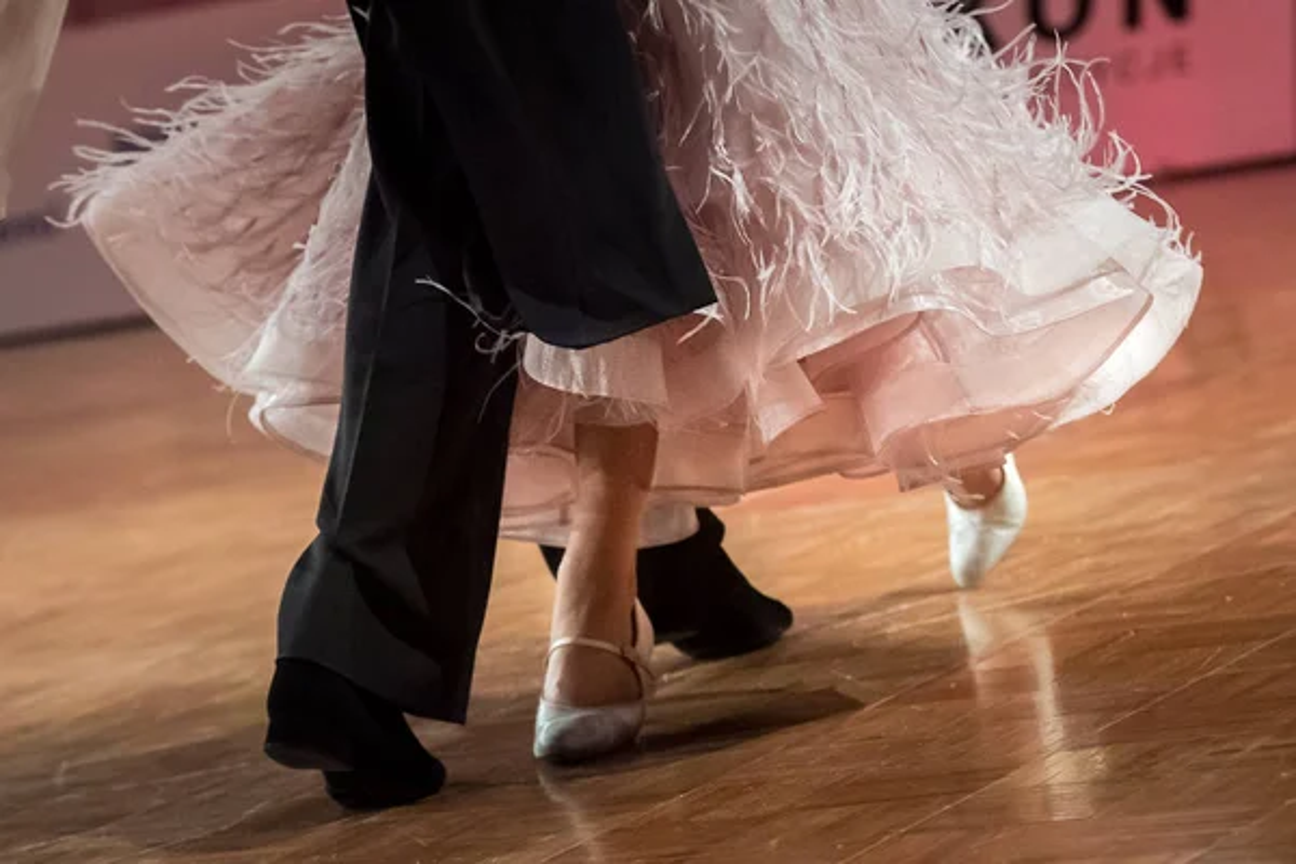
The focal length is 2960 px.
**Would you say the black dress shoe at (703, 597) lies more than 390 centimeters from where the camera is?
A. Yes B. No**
B

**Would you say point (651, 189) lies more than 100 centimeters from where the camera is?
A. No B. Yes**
B

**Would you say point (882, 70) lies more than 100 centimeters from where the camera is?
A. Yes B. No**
A

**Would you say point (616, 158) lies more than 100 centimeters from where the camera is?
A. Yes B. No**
A

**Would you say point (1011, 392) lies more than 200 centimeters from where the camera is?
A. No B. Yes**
B

